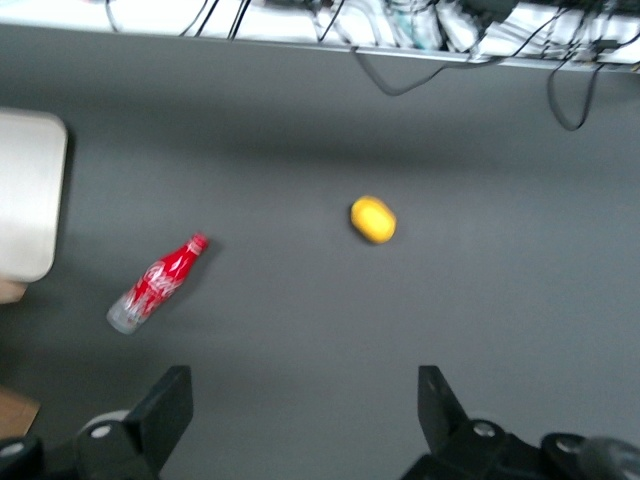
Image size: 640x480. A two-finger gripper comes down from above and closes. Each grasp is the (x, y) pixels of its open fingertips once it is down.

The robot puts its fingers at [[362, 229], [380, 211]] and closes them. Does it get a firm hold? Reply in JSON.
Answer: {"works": false, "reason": "too_narrow"}

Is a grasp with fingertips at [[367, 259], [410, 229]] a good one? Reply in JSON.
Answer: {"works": false, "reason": "slips"}

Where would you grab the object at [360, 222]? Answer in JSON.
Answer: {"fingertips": [[356, 235], [387, 205]]}

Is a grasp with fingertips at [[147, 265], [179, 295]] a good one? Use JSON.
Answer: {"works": true}

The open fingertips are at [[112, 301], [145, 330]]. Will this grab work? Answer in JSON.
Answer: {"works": false, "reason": "off_balance"}

